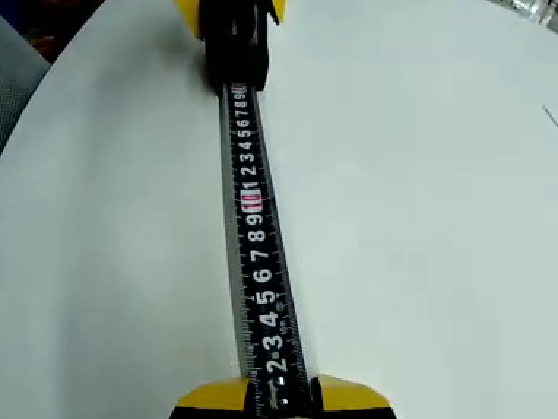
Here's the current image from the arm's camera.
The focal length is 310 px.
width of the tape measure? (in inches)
About 0.9 in.

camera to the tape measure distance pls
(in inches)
Around 4.7 in.

